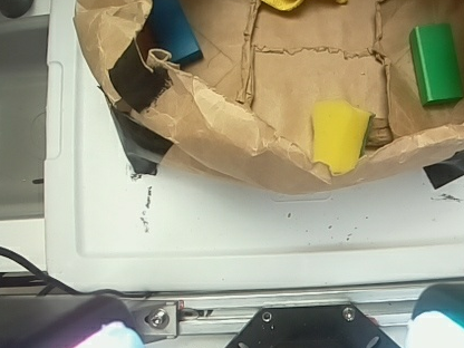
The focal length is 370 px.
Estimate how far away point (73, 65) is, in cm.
30.7
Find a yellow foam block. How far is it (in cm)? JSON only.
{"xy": [341, 123], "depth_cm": 26.1}
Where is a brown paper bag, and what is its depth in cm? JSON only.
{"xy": [232, 112], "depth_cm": 17.3}
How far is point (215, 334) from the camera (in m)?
0.286
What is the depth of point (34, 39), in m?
0.339
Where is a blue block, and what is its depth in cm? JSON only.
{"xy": [171, 28], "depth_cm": 29.1}
